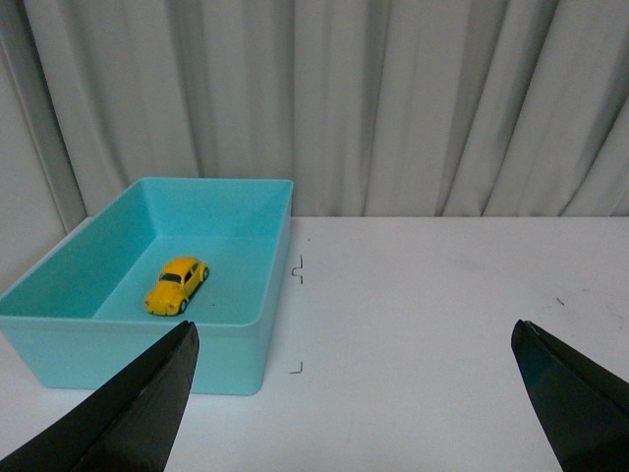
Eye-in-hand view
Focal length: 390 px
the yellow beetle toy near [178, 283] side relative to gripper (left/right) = Left
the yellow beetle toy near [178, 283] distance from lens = 463 millimetres
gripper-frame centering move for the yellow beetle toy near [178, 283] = Left 169 millimetres, down 205 millimetres
